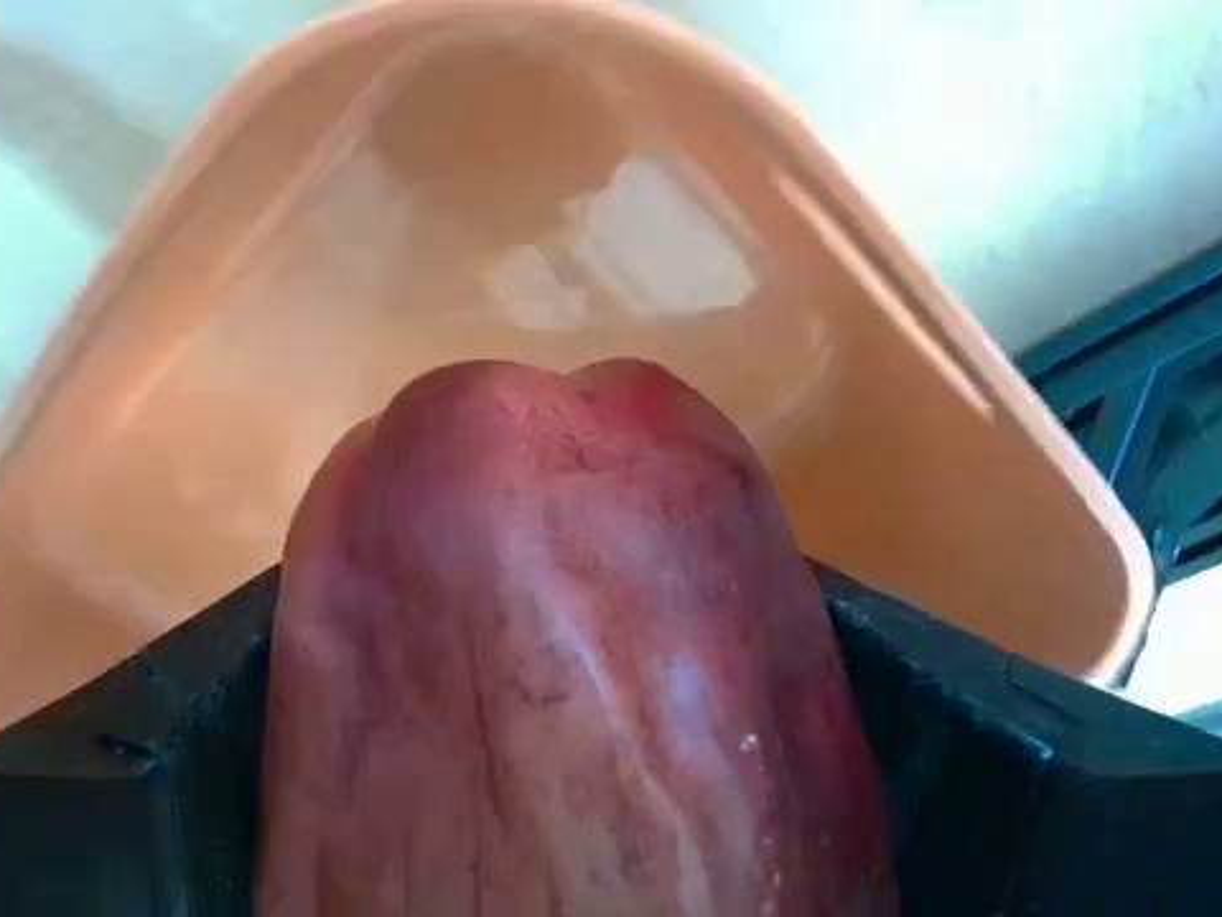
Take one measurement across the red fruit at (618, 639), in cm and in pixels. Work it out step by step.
Actual size ≈ 5.4 cm
Opposite edges: (276, 639), (833, 639)
Apparent size = 833 − 276 = 557 px
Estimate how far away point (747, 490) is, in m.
0.08
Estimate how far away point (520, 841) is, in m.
0.06
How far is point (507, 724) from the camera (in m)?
0.06
